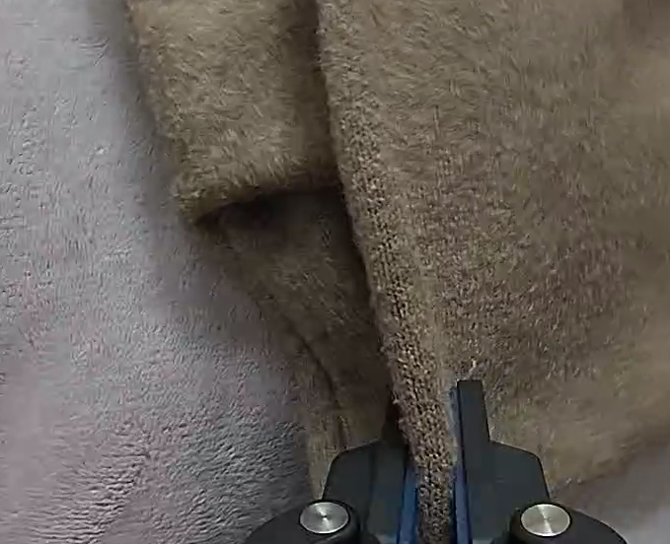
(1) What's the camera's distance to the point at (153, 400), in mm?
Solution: Looks like 146 millimetres.
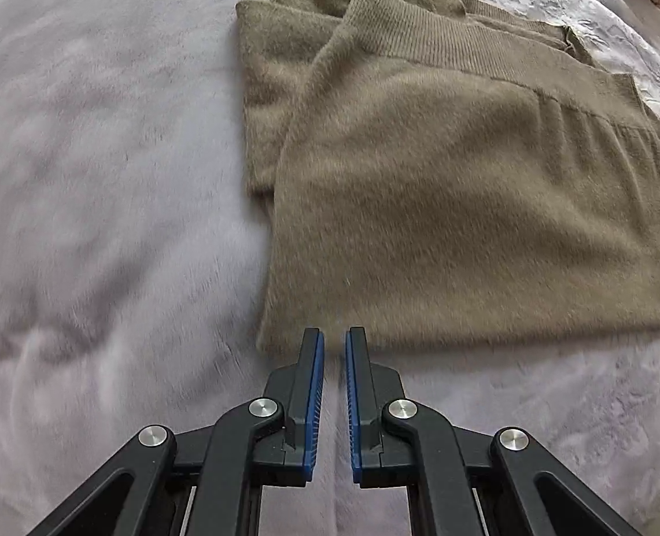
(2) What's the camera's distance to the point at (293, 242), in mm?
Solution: Looks like 196 millimetres.
